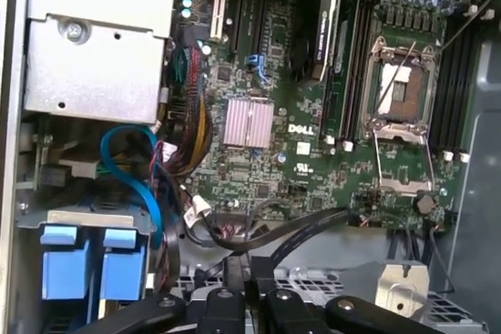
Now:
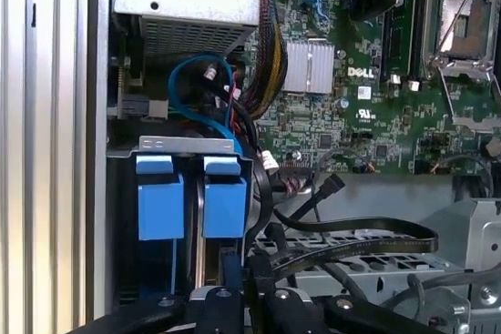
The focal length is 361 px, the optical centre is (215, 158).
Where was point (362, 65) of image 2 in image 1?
[303, 123]
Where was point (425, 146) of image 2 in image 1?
[360, 200]
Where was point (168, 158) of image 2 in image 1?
[73, 230]
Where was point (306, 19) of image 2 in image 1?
[251, 78]
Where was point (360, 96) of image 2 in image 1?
[299, 151]
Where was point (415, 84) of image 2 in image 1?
[349, 144]
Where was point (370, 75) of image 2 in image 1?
[310, 132]
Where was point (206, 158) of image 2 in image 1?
[108, 231]
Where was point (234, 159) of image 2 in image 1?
[133, 233]
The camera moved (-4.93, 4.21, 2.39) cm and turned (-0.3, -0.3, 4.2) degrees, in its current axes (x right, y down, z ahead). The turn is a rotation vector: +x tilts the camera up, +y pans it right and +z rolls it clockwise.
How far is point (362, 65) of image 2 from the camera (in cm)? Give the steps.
Same point in image 1: (303, 123)
Lens distortion: small
With the camera's turn undone = (303, 123) rotated by (0.3, 0.3, -4.2) degrees = (302, 115)
Parallax in x = 302 - 362 = -60 px
Pixels from centre = 302 - 215 = 87 px
Depth = (focal length · move right - pixels from centre · move ahead) / parallax = (361 · (-4.93) - 87 · 2.39) / (-60) = (-1779.73 - 207.93) / (-60) = -1987.66 / (-60) = 33.1 cm
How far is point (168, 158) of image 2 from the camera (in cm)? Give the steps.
Same point in image 1: (73, 230)
Lens distortion: small
With the camera's turn undone = (73, 230) rotated by (0.3, 0.3, -4.2) degrees = (81, 238)
Parallax in x = 81 - 168 = -87 px
Pixels from centre = 81 - 215 = -134 px
Depth = (focal length · move right - pixels from centre · move ahead) / parallax = (361 · (-4.93) - (-134) · 2.39) / (-87) = (-1779.73 - (-320.26)) / (-87) = -1459.47 / (-87) = 16.8 cm
